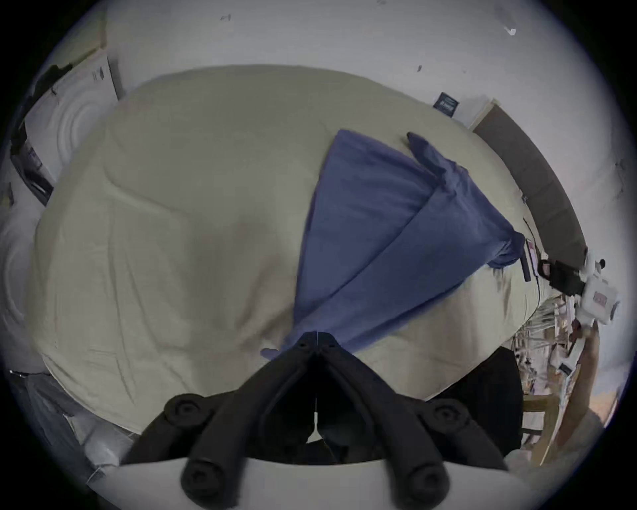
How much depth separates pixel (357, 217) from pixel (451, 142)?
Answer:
250 mm.
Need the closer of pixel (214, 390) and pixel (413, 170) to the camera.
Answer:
Pixel (214, 390).
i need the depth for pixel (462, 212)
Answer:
323 mm.
